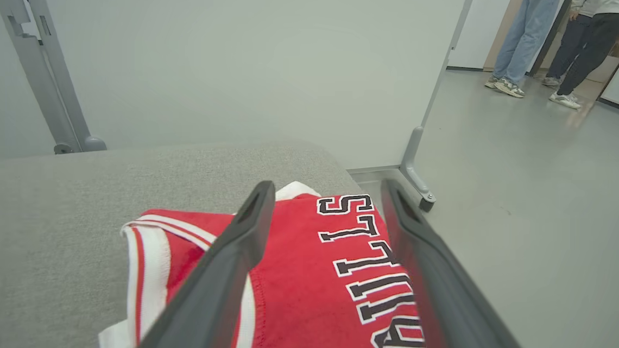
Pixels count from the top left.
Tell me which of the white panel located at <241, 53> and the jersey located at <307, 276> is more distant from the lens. the white panel
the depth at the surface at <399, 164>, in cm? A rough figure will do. 103 cm
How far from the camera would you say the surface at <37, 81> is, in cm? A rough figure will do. 54 cm
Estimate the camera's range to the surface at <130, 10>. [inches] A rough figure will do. 21 in
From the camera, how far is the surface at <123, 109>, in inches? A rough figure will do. 25 in
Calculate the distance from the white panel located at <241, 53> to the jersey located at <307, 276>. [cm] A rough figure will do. 59 cm
